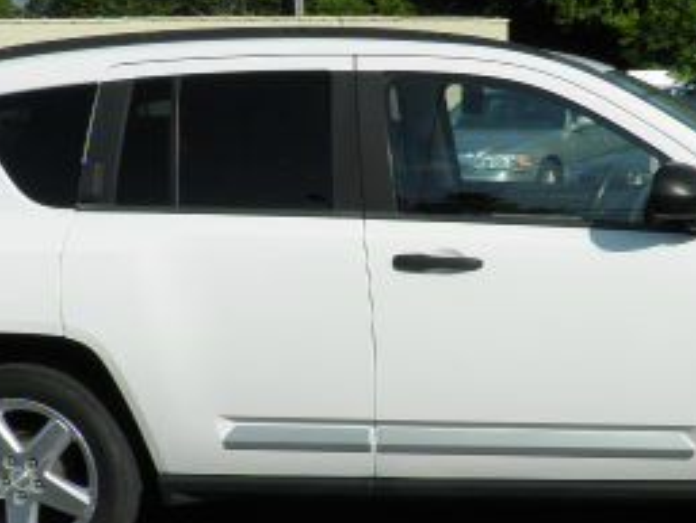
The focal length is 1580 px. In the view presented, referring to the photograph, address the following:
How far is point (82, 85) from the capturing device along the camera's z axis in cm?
537

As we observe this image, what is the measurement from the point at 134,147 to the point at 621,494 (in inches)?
77.1

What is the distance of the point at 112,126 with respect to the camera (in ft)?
17.4

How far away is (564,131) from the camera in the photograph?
5050 millimetres

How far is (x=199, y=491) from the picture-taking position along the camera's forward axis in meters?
5.25

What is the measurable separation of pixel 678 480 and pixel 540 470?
444 millimetres

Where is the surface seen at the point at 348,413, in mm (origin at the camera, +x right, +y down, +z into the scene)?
(0, 490, 5089)

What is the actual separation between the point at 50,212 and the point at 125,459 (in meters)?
0.84

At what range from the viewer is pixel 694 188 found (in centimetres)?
480

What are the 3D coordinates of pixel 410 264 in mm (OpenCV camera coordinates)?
(197, 9, 4982)

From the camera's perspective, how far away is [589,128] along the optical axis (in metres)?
5.06

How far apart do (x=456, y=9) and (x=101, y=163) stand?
56.9m

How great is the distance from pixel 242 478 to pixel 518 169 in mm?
1358

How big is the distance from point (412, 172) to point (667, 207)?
33.1 inches

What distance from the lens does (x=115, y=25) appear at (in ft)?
113

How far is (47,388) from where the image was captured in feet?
17.2

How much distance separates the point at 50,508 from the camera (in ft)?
17.5

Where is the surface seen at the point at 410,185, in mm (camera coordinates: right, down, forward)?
(202, -242, 5108)
